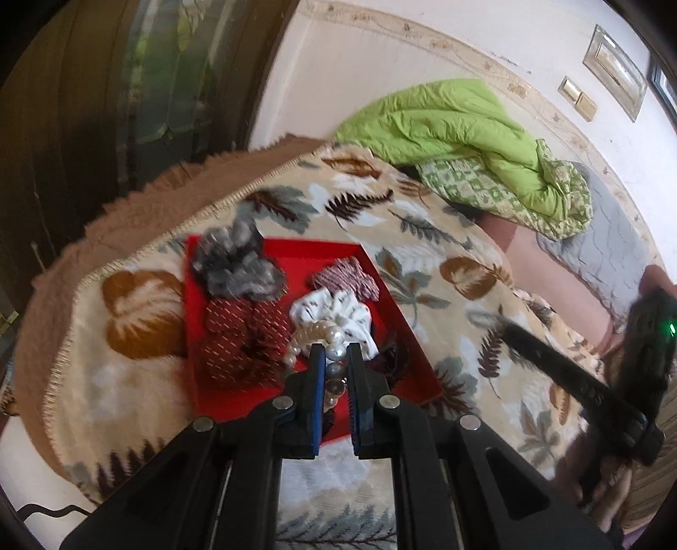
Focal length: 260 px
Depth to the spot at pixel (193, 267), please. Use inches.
8.9 in.

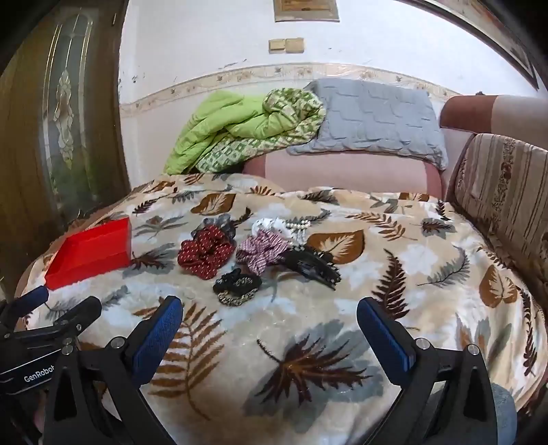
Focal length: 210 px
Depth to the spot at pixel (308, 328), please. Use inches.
8.6 in.

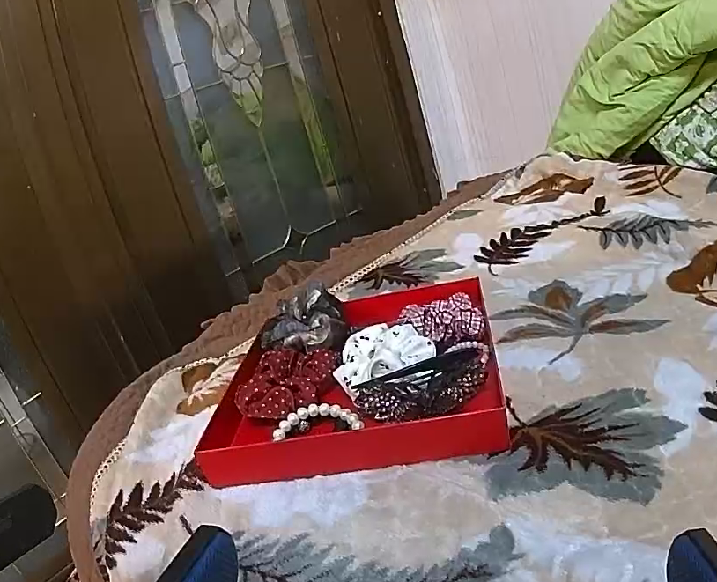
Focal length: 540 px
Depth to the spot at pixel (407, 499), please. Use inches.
13.0 in.

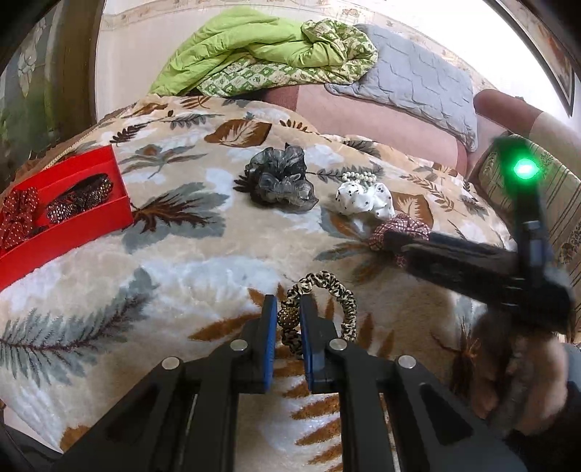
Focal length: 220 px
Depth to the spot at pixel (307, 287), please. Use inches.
5.5 in.

